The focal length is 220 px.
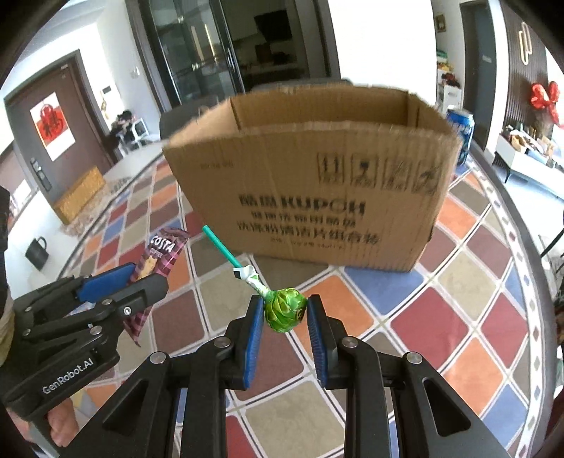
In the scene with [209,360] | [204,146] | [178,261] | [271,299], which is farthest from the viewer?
[178,261]

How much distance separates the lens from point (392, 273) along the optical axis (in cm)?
20.4

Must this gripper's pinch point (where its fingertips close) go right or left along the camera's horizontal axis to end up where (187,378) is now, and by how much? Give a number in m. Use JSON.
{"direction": "left", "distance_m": 0.035}

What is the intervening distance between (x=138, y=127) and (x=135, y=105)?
24.4cm

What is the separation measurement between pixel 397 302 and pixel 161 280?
19.9cm

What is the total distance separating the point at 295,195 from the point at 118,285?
15.5 cm

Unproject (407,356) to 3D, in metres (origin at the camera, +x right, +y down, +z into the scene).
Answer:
(0.045, 0.041, 0.062)

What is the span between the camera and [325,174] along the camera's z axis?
13.5cm

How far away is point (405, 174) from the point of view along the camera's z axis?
0.115 meters

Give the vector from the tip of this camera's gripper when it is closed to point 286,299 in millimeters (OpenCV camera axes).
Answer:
(-1, -8, -23)

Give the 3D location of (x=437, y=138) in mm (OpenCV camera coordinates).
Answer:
(86, -58, 89)

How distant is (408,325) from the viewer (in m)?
0.165

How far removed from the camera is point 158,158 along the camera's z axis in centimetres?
61.4

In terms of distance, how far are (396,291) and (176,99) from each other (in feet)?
6.960

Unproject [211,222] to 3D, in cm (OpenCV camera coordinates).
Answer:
(-7.8, -2.2, 21.9)

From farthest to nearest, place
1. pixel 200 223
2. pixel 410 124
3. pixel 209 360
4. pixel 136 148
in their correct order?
pixel 136 148 > pixel 200 223 > pixel 410 124 > pixel 209 360

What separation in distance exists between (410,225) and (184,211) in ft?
1.109

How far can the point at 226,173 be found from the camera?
6.23 inches

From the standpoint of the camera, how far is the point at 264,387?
0.156 metres

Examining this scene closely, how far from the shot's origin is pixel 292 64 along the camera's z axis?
2.338m

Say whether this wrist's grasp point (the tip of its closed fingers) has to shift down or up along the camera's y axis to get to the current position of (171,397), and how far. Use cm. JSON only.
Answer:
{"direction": "down", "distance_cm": 1.7}

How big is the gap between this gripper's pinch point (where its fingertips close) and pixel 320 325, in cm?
4.6

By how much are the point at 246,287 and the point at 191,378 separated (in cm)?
17.4

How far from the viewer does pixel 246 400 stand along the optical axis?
0.489 feet

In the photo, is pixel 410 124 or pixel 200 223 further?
pixel 200 223

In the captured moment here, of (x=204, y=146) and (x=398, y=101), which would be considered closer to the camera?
(x=204, y=146)

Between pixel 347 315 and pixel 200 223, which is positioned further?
pixel 200 223
